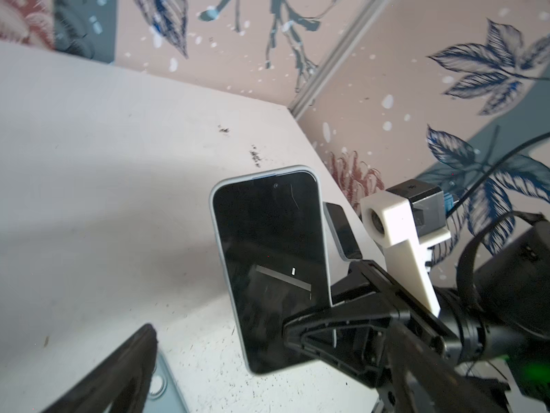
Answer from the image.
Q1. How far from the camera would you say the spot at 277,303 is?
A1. The depth is 175 millimetres.

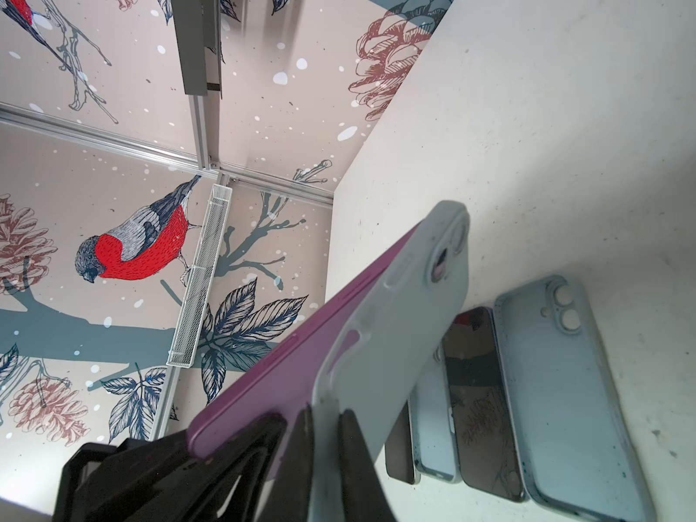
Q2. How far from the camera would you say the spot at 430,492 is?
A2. The depth is 332 millimetres.

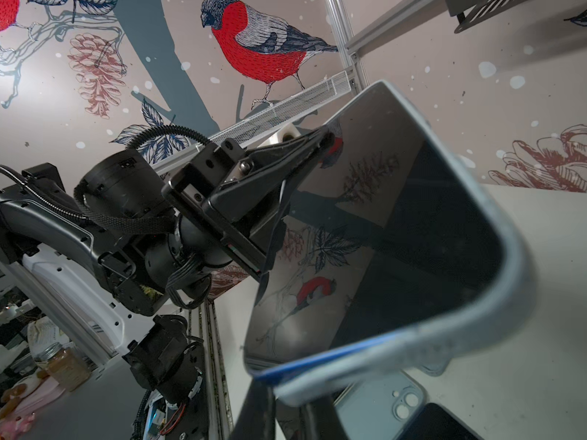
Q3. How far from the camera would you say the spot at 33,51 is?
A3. The depth is 517 millimetres.

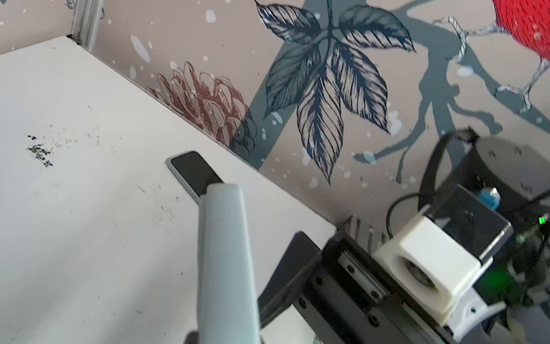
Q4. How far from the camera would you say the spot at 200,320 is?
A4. The depth is 75 millimetres.

